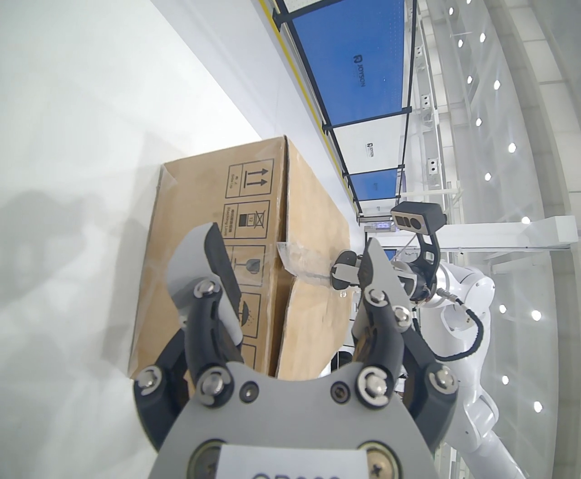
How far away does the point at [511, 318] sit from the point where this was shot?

478.3 centimetres

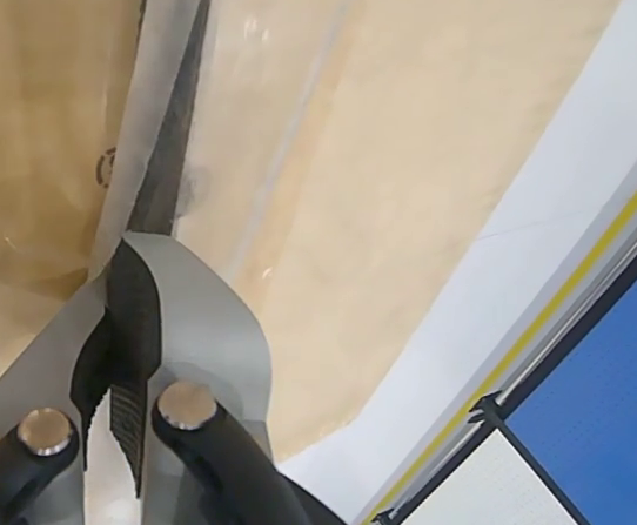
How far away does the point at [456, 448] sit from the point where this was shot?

337.1 centimetres

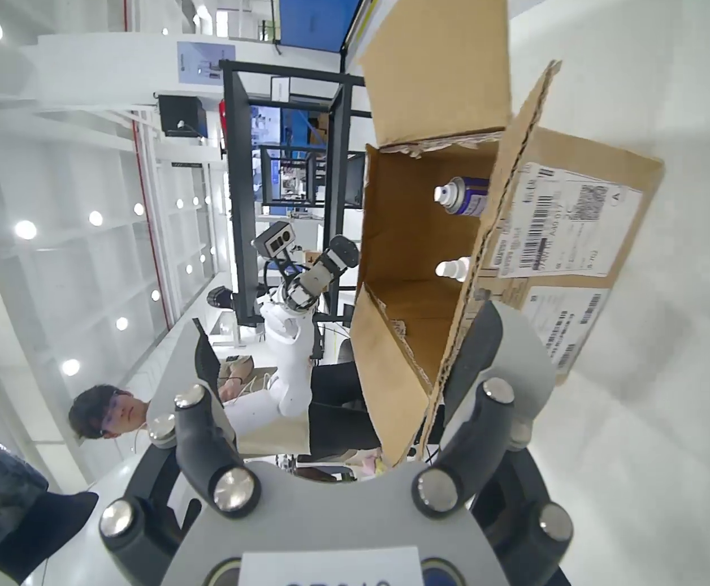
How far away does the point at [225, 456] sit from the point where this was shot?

6.5 centimetres

